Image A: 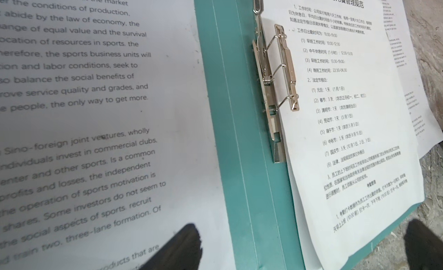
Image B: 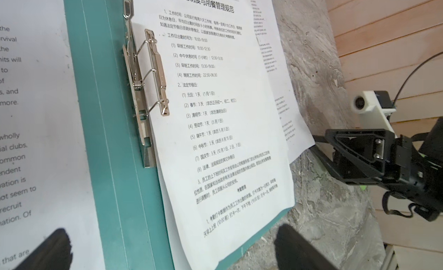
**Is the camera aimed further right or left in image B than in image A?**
Right.

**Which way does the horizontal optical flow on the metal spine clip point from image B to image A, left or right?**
Right.

